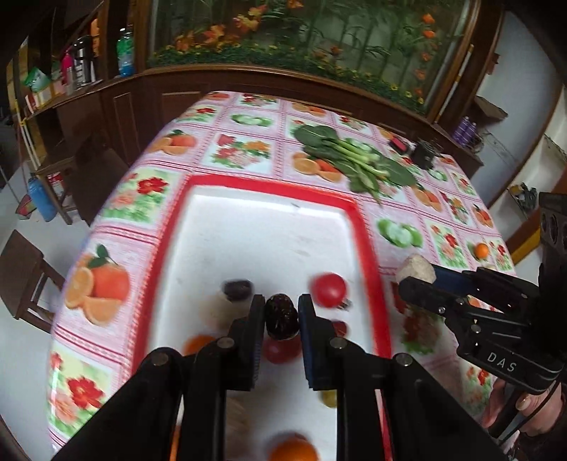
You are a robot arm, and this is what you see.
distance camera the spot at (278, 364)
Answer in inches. 5.8 in
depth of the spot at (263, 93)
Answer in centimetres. 93.4 cm
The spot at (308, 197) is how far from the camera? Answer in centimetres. 25.1 cm
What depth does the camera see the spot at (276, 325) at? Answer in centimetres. 11.2 cm
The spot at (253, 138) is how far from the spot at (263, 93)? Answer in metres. 0.843 m
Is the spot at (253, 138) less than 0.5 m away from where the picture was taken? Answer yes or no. Yes
